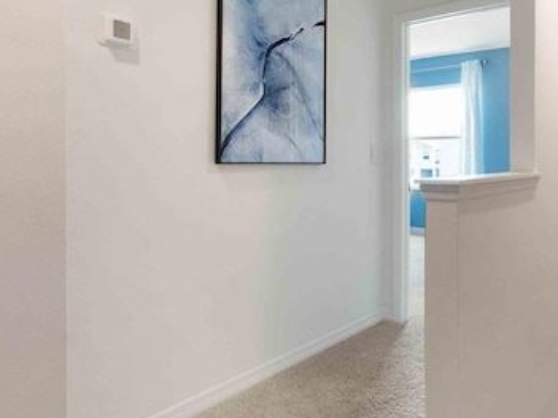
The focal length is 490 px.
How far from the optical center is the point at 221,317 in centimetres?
229

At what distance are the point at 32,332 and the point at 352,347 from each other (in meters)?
1.69

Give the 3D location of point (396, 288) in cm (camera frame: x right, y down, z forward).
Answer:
(80, 53, 323)

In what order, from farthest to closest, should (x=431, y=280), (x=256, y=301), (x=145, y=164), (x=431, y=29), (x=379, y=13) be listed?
(x=431, y=29) → (x=379, y=13) → (x=256, y=301) → (x=145, y=164) → (x=431, y=280)

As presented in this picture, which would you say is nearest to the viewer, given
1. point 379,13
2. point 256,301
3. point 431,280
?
point 431,280

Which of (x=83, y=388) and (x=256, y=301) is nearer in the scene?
(x=83, y=388)

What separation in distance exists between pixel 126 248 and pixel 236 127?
71 cm

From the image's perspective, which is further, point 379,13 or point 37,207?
point 379,13

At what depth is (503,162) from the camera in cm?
591

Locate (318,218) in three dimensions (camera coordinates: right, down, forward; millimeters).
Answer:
(235, 50, 2757)

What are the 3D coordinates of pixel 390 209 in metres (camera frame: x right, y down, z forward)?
(0.75, 0.00, 3.20)

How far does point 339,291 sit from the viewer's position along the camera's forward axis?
115 inches

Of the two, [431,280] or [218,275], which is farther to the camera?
[218,275]

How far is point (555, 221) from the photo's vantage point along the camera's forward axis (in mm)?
2314

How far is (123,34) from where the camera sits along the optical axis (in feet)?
6.02

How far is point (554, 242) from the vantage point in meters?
2.31

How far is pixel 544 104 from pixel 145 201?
1.79 m

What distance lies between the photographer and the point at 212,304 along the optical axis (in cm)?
224

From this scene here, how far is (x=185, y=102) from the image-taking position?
2.06 m

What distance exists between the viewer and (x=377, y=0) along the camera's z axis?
308cm

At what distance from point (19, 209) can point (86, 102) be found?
1.34ft

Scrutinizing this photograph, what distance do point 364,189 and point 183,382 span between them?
1.56 meters

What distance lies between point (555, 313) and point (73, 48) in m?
2.42
